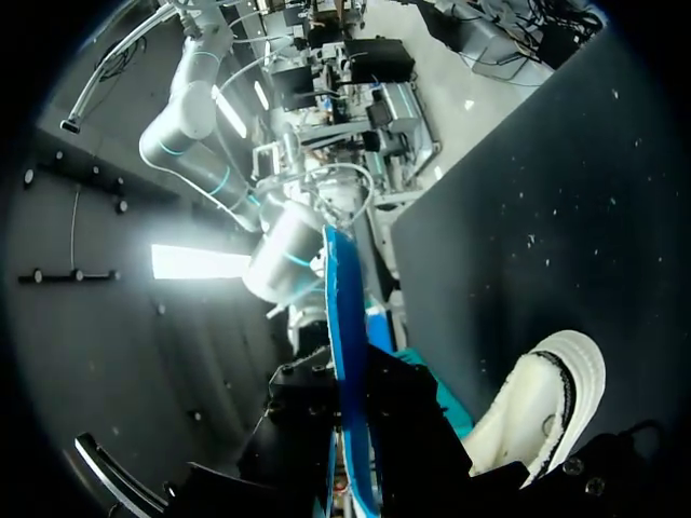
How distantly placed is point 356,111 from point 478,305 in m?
3.428

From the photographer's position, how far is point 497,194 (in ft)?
0.587

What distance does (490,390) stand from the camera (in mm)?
233

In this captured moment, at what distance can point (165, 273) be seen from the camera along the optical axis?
150.3 cm

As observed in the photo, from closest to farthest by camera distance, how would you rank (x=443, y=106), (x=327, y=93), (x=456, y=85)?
(x=456, y=85)
(x=443, y=106)
(x=327, y=93)

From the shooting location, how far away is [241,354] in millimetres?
4011

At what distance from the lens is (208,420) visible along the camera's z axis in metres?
2.280

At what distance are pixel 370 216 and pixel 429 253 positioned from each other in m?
0.921

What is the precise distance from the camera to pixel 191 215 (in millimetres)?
2853

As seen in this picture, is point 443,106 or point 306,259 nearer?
point 306,259

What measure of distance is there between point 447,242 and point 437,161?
5.442 feet

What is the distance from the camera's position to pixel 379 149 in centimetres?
218.1

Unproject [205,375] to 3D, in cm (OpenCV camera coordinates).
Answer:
(-223.0, 160.4, 257.4)

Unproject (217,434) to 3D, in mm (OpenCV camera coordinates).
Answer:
(-2114, 2561, 2292)

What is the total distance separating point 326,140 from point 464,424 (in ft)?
7.454

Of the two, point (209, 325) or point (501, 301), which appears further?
point (209, 325)

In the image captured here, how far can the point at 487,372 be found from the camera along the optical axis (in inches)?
9.54
